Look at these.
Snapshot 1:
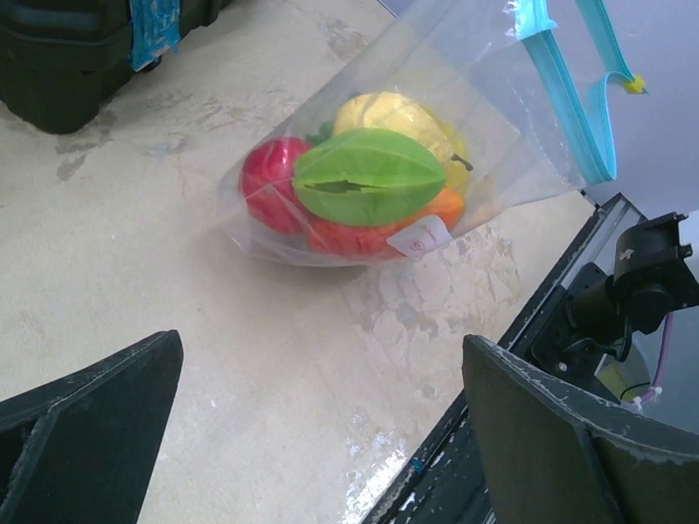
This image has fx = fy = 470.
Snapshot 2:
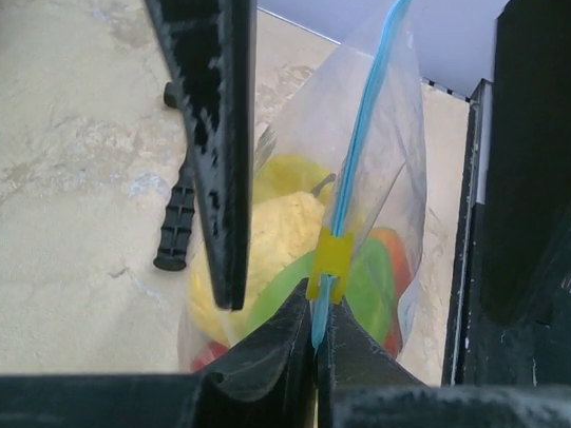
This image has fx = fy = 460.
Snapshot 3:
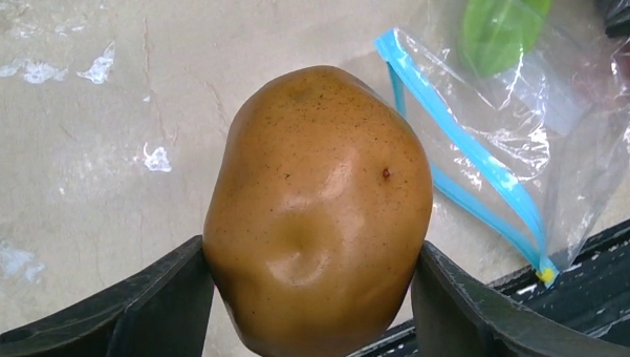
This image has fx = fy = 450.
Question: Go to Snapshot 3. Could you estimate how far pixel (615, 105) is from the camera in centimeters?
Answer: 36.5 cm

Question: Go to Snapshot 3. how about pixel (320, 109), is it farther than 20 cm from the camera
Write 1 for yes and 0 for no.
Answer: 0

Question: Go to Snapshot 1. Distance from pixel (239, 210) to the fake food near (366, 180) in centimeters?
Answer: 10.4 cm

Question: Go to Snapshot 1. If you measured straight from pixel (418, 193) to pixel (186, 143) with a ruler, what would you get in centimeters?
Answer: 27.0 cm

